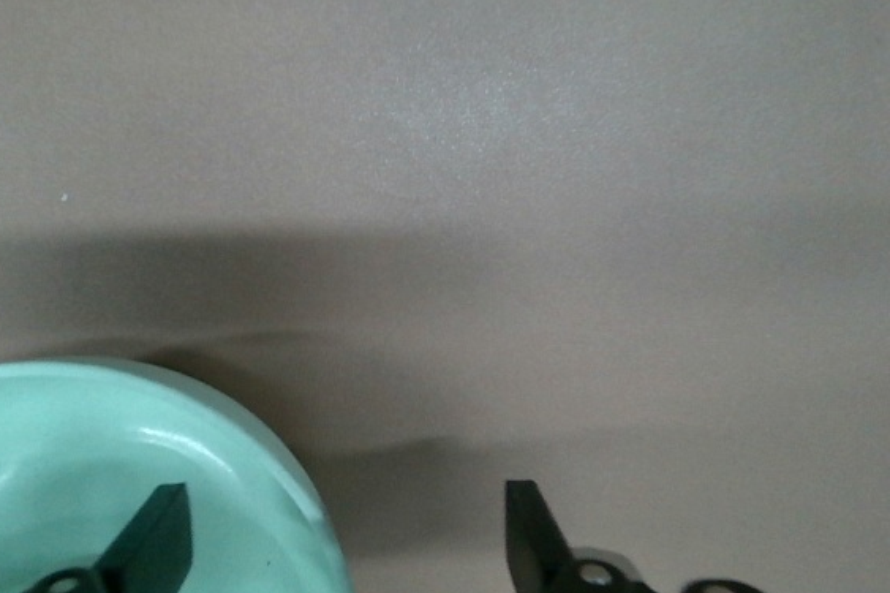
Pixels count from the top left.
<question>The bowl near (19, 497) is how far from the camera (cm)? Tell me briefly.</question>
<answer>That's 17.7 cm.</answer>
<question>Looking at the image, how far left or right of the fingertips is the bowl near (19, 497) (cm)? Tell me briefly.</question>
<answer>It's 9.7 cm left.</answer>
